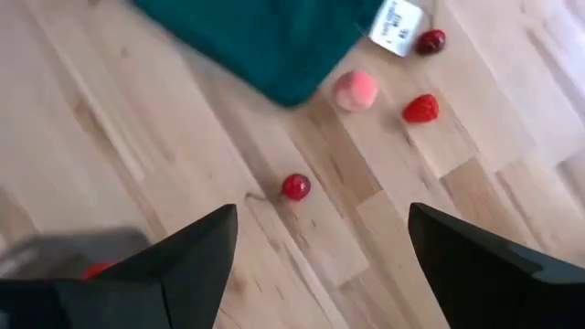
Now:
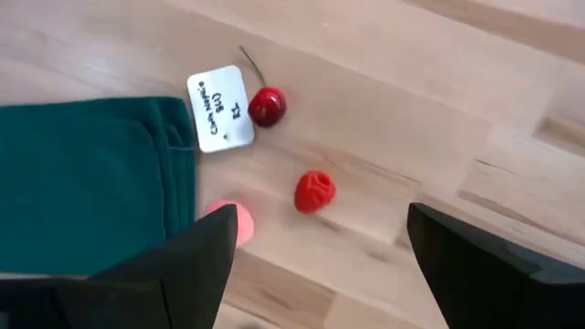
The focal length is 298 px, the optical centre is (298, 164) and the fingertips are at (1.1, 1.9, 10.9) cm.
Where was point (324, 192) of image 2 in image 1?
[430, 113]
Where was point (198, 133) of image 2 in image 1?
[372, 28]
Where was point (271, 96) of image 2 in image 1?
[440, 38]
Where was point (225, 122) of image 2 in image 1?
[394, 34]
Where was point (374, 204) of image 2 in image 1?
[444, 146]
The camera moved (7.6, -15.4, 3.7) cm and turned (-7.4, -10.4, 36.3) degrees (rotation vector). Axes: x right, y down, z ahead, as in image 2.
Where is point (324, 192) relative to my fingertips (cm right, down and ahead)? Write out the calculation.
In image 1: (430, 113)
Lens distortion: small
With the camera's turn undone = (430, 113) rotated by (7.4, 10.4, -36.3) degrees = (427, -29)
Parallax in y = -29 - 192 = -221 px
Pixels from centre = -29 - 164 = -193 px
Depth = (focal length * move down - pixels from centre * move ahead) / parallax = (298 * (-15.4) - (-193) * 3.7) / (-221) = (-4589.2 - (-714.1)) / (-221) = -3875.1 / (-221) = 17.5 cm
Right of the camera = (x - centre x) * depth / focal length = (324 - 298) * 17.5 / 298 = 1.5 cm
Down from the camera = (y - centre y) * depth / focal length = (192 - 164) * 17.5 / 298 = 1.6 cm
From the fingertips = (right, down, depth) - fingertips = (1.5, 1.6, 17.5) - (1.1, 1.9, 10.9) = (0.4, -0.3, 6.6) cm
Is that point where the fingertips would close? no
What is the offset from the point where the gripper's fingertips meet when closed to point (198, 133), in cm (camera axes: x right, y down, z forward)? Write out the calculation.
In image 1: (372, 28)
Lens distortion: small
With the camera's turn undone = (372, 28) rotated by (7.4, 10.4, -36.3) degrees = (315, -63)
Parallax in y = -63 - 133 = -196 px
Pixels from centre = -63 - 164 = -227 px
Depth = (focal length * move down - pixels from centre * move ahead) / parallax = (298 * (-15.4) - (-227) * 3.7) / (-196) = (-4589.2 - (-839.9)) / (-196) = -3749.3 / (-196) = 19.1 cm
Right of the camera = (x - centre x) * depth / focal length = (198 - 298) * 19.1 / 298 = -6.4 cm
Down from the camera = (y - centre y) * depth / focal length = (133 - 164) * 19.1 / 298 = -2.0 cm
From the fingertips = (right, down, depth) - fingertips = (-6.4, -2.0, 19.1) - (1.1, 1.9, 10.9) = (-7.5, -3.9, 8.2) cm
Is that point where the fingertips would close? no
